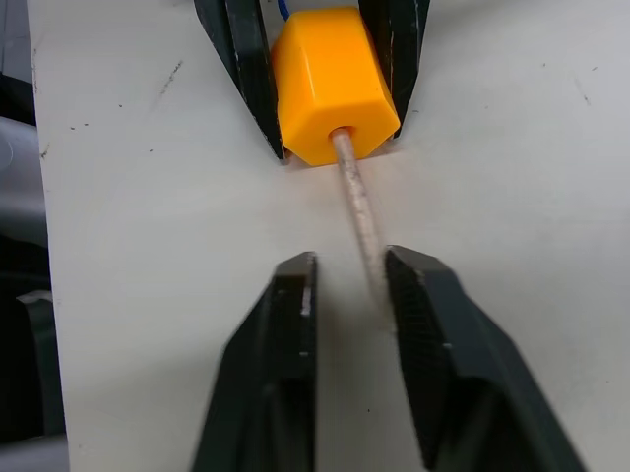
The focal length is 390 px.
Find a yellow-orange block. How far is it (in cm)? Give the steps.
Position in the image: (331, 86)
Endpoints: (278, 94), (381, 75)
Apparent size = √((381 - 278)² + (94 - 75)²) = 105 px
Actual size ≈ 2.7 cm
Distance from the camera = focal length · actual size / apparent size = 390 · 2.7 / 105 = 10.0 cm
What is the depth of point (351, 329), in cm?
9.5
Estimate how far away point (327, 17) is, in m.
0.099
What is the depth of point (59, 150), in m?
0.117
